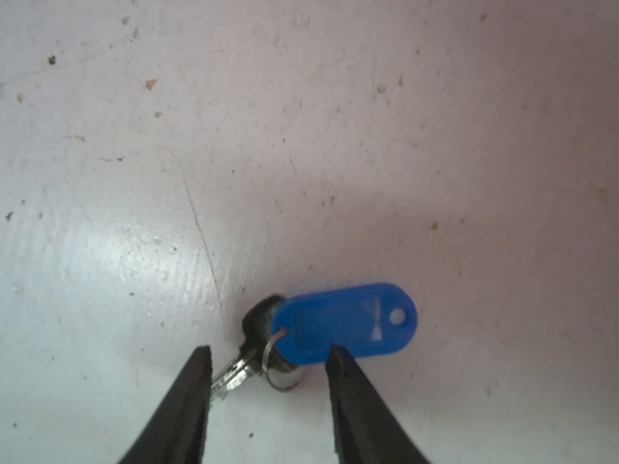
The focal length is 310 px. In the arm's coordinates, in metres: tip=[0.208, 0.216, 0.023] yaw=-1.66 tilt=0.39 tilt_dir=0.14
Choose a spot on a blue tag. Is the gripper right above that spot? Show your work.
Blue tag: pixel (348, 324)
Spot straight below the gripper: (265, 342)
Error right in the image ≈ 0.027 m
Error up in the image ≈ 0.007 m
Image right, in the arm's axes = (cos(yaw), sin(yaw)) = (cos(-1.66), sin(-1.66)) = (-0.089, -0.996)
Image up, in the arm's axes = (-sin(yaw), cos(yaw)) = (0.996, -0.089)
Move = error right × image right + error up × image up = 0.027 × (-0.089, -0.996) + 0.007 × (0.996, -0.089) = (0.005, -0.028) m
Goal = tip + move = (0.208, 0.216) + (0.005, -0.028) = (0.213, 0.188) m
Distance to move = √(0.005² + (-0.028)²) = 0.028 m
Lined up (within 0.02 m)? 0.028 ≥ 0.02, so no
